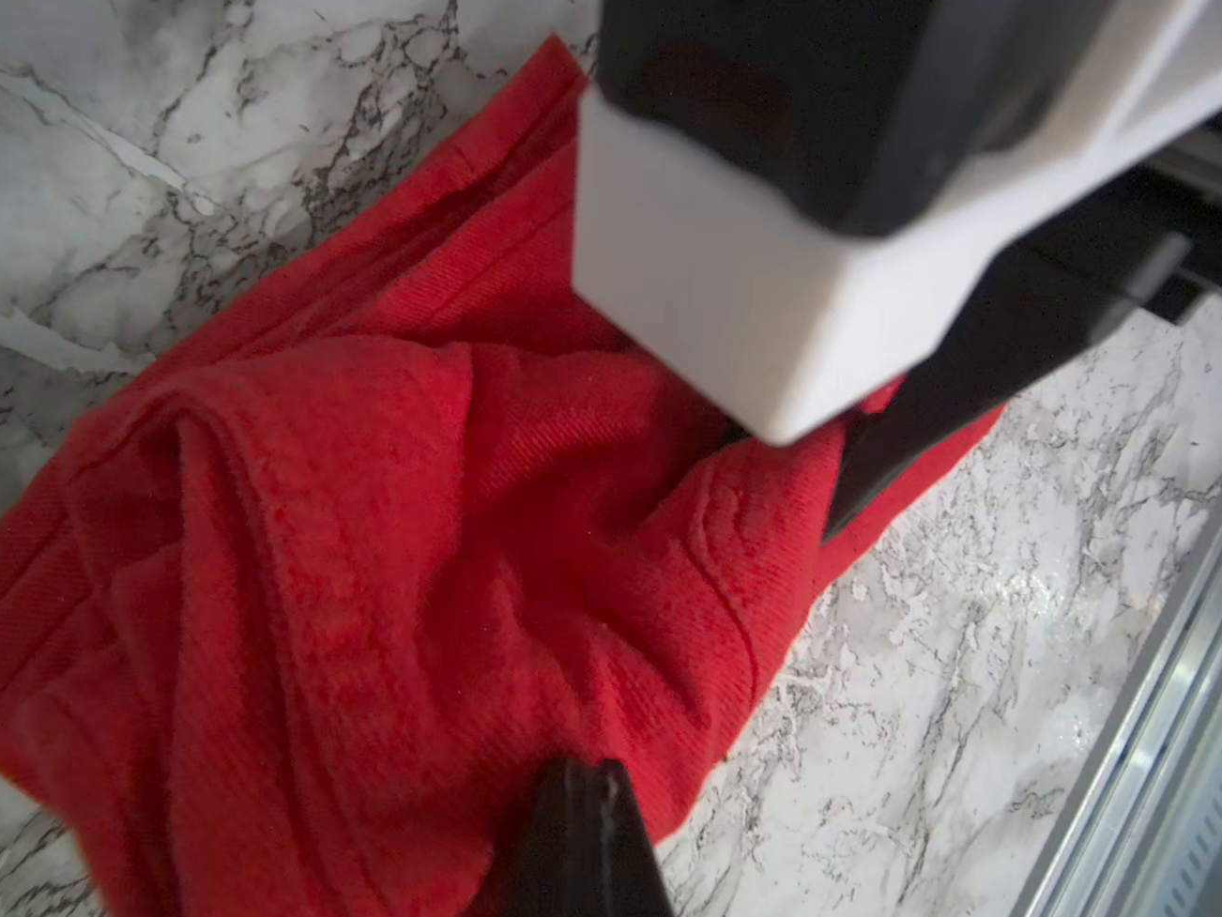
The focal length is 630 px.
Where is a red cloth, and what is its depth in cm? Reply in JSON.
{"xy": [405, 551], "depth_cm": 10.4}
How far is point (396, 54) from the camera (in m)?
0.18
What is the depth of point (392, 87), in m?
0.18
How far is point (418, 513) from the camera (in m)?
0.11
